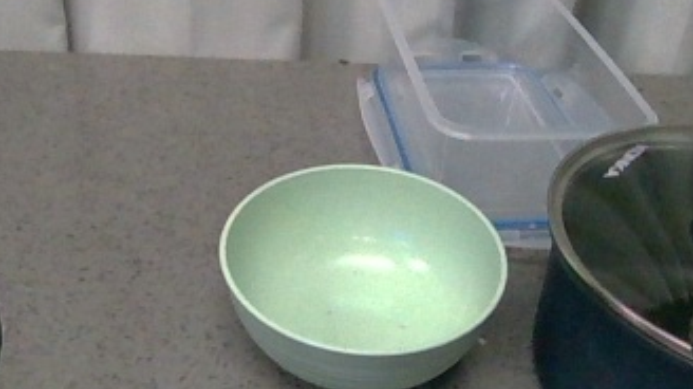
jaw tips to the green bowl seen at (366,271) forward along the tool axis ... 27.1 centimetres
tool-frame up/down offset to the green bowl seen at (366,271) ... 22.9 centimetres down
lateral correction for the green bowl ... right
